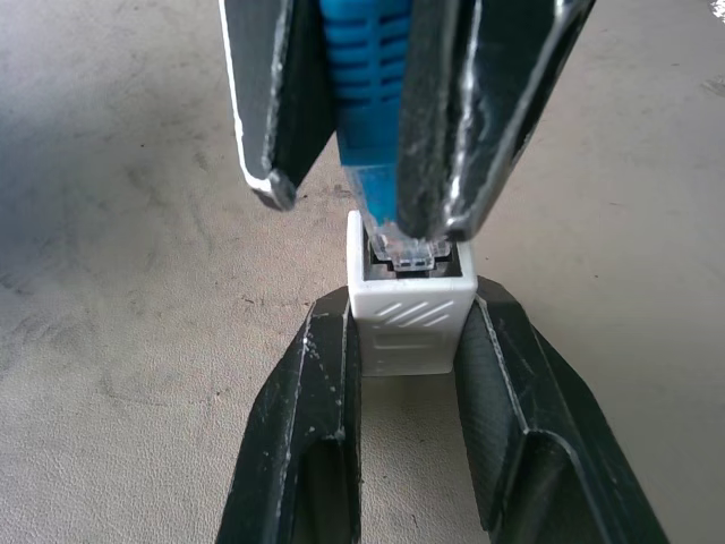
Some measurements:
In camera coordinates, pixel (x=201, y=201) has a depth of 12.8 centimetres.
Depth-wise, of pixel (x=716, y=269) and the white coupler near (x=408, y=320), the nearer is the white coupler near (x=408, y=320).
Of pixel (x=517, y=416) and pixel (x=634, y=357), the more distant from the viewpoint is pixel (x=634, y=357).
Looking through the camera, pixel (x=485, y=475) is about 6.8 centimetres away.
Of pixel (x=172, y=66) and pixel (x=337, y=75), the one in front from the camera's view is pixel (x=337, y=75).
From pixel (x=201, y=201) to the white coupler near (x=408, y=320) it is 7.7 centimetres.
